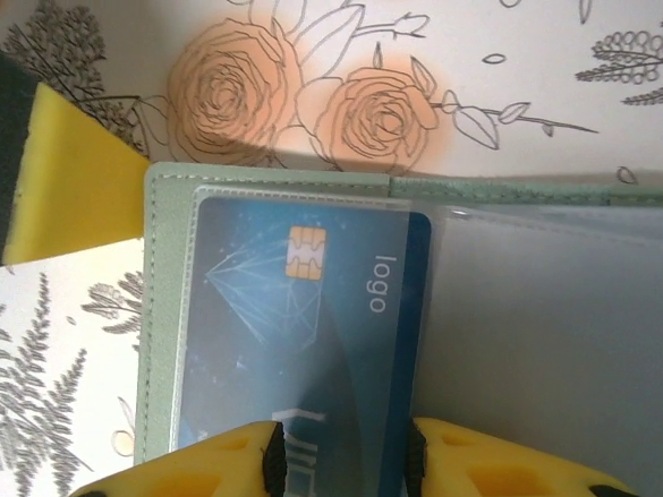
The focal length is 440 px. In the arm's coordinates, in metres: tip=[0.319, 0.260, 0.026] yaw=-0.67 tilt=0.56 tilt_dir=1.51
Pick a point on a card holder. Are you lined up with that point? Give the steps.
Card holder: at (159, 340)
Spot straight below the gripper: (344, 439)
Gap right in the image ≈ -0.051 m
Gap up in the image ≈ 0.019 m
Image right, in the arm's axes = (cos(yaw), sin(yaw)) = (cos(-0.67), sin(-0.67)) = (0.784, -0.621)
Image up, in the arm's axes = (-sin(yaw), cos(yaw)) = (0.621, 0.784)
Move = gap right × image right + gap up × image up = -0.051 × (0.784, -0.621) + 0.019 × (0.621, 0.784) = (-0.028, 0.047) m
New position = tip + move = (0.319, 0.260) + (-0.028, 0.047) = (0.291, 0.307) m
Distance to move = √((-0.028)² + 0.047²) = 0.055 m
Lined up (within 0.02 m)? 0.055 ≥ 0.02, so no
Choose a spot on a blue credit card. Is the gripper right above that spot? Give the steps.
Blue credit card: at (302, 328)
Spot straight below the gripper: (344, 439)
Gap right in the image ≈ -0.008 m
Gap up in the image ≈ 0.023 m
Image right, in the arm's axes = (cos(yaw), sin(yaw)) = (cos(-0.67), sin(-0.67)) = (0.784, -0.621)
Image up, in the arm's axes = (-sin(yaw), cos(yaw)) = (0.621, 0.784)
Move = gap right × image right + gap up × image up = -0.008 × (0.784, -0.621) + 0.023 × (0.621, 0.784) = (0.008, 0.023) m
New position = tip + move = (0.319, 0.260) + (0.008, 0.023) = (0.327, 0.283) m
Distance to move = √(0.008² + 0.023²) = 0.024 m
Lined up (within 0.02 m)? 0.024 ≥ 0.02, so no
